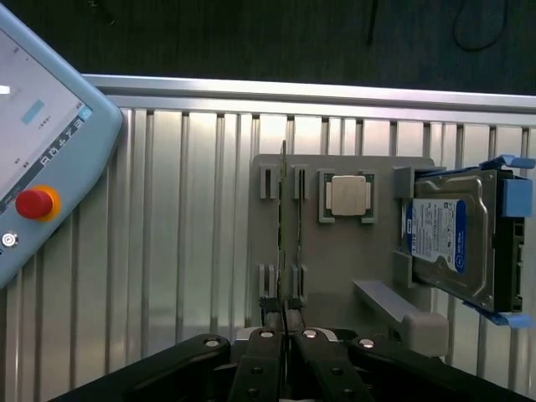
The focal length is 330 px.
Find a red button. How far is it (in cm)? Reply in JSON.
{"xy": [34, 204], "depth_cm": 31.5}
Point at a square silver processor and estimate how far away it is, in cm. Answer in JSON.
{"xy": [347, 194], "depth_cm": 35.8}
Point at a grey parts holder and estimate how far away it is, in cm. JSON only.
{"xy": [345, 250], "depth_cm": 37.3}
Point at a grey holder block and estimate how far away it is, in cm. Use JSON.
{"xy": [423, 331], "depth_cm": 23.8}
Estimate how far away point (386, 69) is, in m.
1.235
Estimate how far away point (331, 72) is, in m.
1.222
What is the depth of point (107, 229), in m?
0.372
